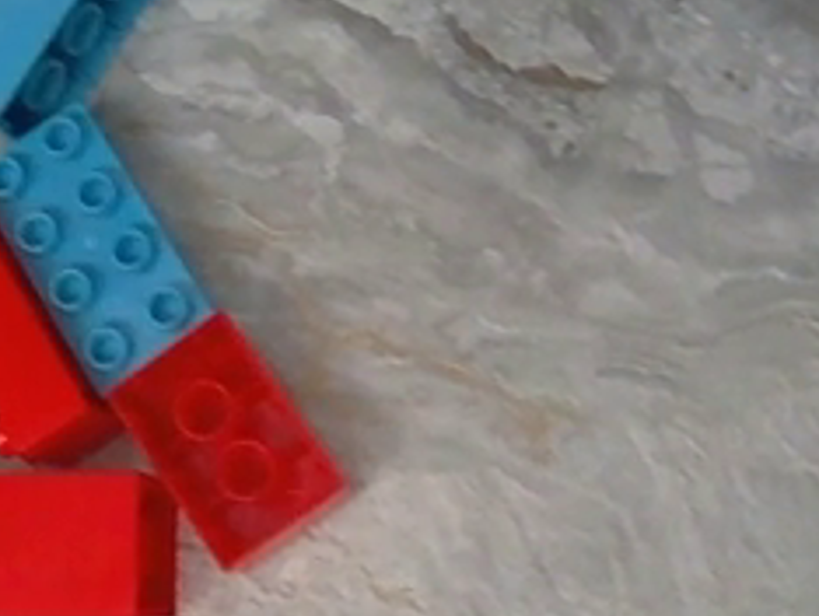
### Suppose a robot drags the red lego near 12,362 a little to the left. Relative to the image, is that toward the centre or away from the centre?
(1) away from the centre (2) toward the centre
1

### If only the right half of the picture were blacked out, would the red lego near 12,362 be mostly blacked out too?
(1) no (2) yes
1

